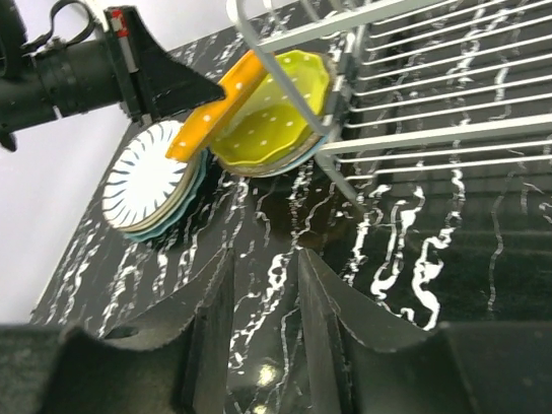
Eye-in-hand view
Is the point at (x=213, y=363) at less than 14cm from the camera?
A) Yes B) No
-> A) Yes
Give the depth of the point at (x=426, y=180) relative to the camera.
A) 19.6cm B) 41.3cm
-> B) 41.3cm
Is the point at (x=493, y=272) nearer to the camera than the point at (x=115, y=155), or the other way round?
A) the point at (x=115, y=155) B) the point at (x=493, y=272)
-> B) the point at (x=493, y=272)
From where this photo was taken, how far away is the point at (x=335, y=231)?
A) 44.6cm B) 23.9cm
-> A) 44.6cm
camera to the point at (x=122, y=159) distance pls
A) 46.3cm B) 30.3cm C) 70.8cm D) 108.1cm
-> C) 70.8cm
Compute the depth of the point at (x=35, y=11) in camera coordinates.
A) 81.7cm B) 43.3cm C) 22.9cm D) 12.1cm
-> A) 81.7cm
